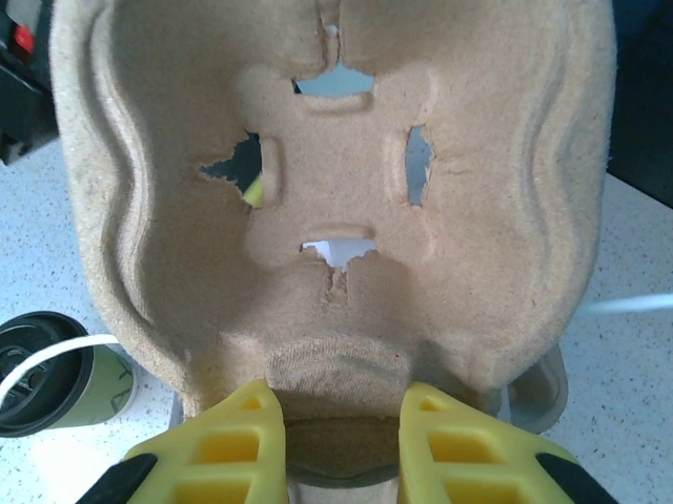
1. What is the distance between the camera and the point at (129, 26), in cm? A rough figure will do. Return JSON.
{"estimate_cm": 8}
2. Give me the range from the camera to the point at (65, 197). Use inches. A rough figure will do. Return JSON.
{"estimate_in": 19}
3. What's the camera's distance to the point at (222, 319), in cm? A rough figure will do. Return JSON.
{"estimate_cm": 10}
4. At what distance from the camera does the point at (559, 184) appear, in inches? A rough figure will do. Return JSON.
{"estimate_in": 3}
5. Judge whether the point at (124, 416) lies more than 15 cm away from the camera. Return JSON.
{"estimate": true}
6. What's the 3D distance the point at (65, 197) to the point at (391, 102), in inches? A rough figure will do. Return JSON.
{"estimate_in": 20}
